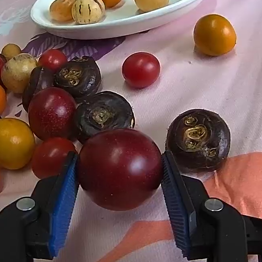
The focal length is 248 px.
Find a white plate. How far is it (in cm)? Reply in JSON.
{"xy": [184, 9], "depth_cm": 23.5}
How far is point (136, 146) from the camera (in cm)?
10.3
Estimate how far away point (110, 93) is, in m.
0.170
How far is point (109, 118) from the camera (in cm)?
15.9
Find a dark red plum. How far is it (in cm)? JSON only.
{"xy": [119, 167], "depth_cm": 9.8}
